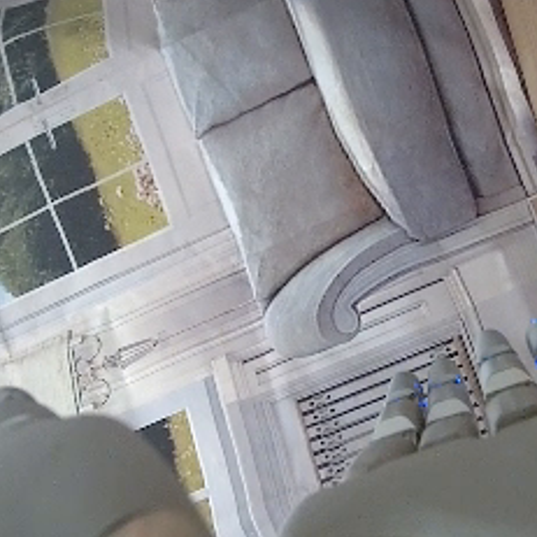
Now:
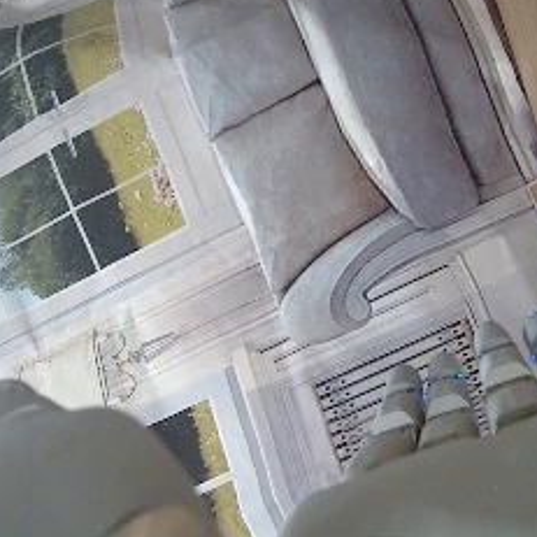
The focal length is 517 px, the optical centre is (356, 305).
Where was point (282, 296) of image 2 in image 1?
[267, 305]
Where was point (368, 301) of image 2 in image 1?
[357, 313]
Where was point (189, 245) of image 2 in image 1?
[171, 247]
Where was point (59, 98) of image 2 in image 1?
[40, 87]
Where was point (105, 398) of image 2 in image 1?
[77, 404]
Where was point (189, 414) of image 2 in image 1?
[164, 426]
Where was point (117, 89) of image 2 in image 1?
[100, 80]
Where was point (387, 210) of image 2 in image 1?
[380, 218]
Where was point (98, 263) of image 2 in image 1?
[75, 262]
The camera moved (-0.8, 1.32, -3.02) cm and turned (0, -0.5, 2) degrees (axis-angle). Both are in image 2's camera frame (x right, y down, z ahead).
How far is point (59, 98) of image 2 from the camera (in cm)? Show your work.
Same point in image 1: (40, 87)
Lens distortion: small, but non-square pixels can throw off triangulation
Depth by eye ≈ 67.4 cm
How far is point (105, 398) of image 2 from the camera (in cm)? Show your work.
Same point in image 1: (77, 404)
Lens distortion: small, but non-square pixels can throw off triangulation
Depth by eye ≈ 65.5 cm
